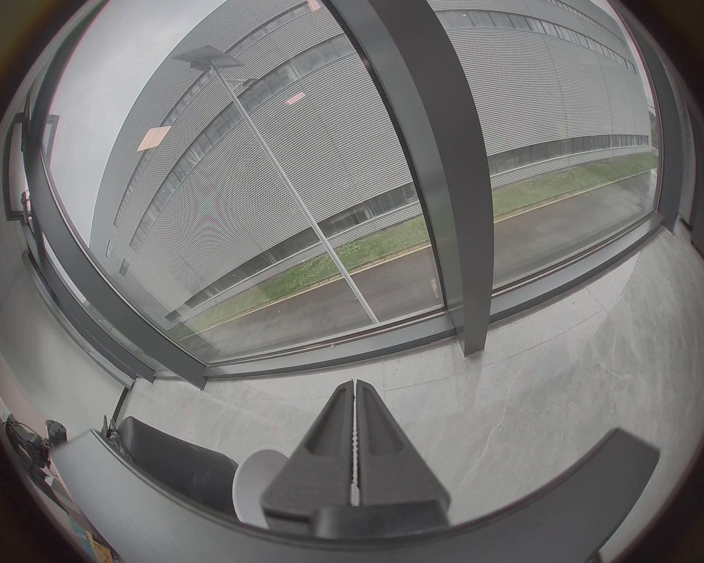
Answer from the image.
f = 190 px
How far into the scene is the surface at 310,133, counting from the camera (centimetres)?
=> 30.5 centimetres
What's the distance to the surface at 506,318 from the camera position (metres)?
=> 0.500 metres
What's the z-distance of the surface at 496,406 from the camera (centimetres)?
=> 35.9 centimetres
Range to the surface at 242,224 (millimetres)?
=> 429 millimetres
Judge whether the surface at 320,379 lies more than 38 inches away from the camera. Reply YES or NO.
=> NO
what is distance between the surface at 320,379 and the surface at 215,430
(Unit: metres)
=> 0.654 metres
